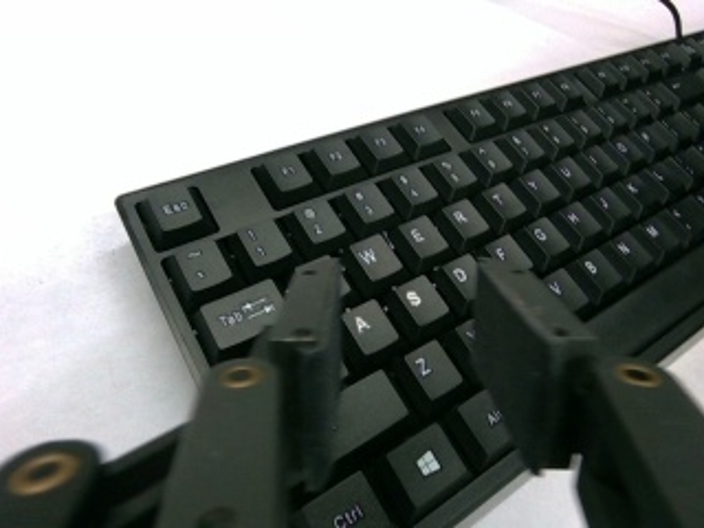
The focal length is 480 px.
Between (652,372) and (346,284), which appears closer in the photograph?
(652,372)

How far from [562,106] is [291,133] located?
122 millimetres

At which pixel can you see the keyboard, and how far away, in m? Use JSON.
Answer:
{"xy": [564, 166], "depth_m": 0.187}

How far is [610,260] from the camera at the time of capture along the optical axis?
168 mm

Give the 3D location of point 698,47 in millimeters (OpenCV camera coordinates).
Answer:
(198, -124, 263)

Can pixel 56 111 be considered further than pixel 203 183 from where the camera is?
Yes

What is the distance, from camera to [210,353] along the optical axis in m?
0.128

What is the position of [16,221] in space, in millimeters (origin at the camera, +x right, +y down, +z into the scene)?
(-108, -14, 158)

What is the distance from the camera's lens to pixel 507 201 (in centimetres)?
17.1

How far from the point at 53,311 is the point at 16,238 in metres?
0.030

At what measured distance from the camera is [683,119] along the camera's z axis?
221 millimetres

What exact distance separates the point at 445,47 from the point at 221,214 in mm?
175

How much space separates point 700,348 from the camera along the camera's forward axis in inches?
6.98

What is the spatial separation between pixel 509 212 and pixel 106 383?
139 millimetres

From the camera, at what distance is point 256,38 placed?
23.3 cm

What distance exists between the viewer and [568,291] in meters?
0.155

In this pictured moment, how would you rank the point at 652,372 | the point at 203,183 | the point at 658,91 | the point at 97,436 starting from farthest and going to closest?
the point at 658,91, the point at 203,183, the point at 97,436, the point at 652,372

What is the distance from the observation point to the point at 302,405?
0.074 metres
